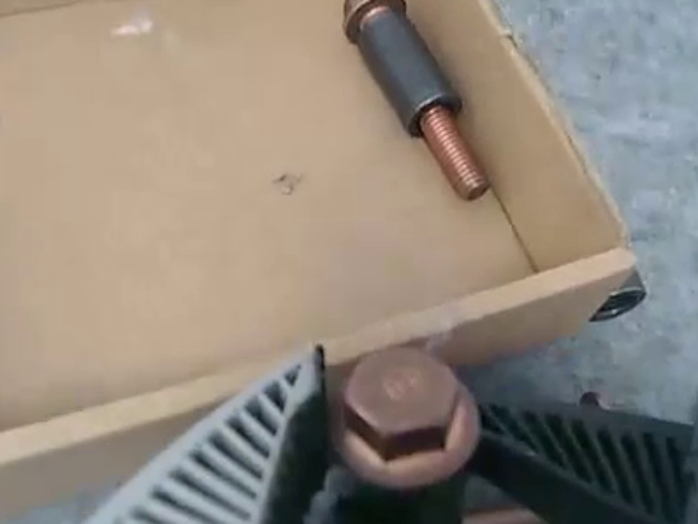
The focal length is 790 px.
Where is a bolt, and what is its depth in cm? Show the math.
Position in the image: (403, 65)
Opposite edges: (393, 106), (444, 77)
Span in pixels = √((444 − 393)² + (106 − 77)²) = 59 px
True span ≈ 1.6 cm
Depth = focal length × true span / span in pixels = 790 × 1.6 / 59 = 21.4 cm
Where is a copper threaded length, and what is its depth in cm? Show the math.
Position in the image: (442, 136)
Opposite edges: (428, 109), (476, 197)
Span in pixels = √((476 − 428)² + (197 − 109)²) = 100 px
True span ≈ 2.8 cm
Depth = focal length × true span / span in pixels = 790 × 2.8 / 100 = 22.1 cm
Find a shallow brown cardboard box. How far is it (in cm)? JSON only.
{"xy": [83, 268], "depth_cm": 20.4}
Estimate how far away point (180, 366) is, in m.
0.20
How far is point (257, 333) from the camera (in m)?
0.20
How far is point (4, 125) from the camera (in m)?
0.22
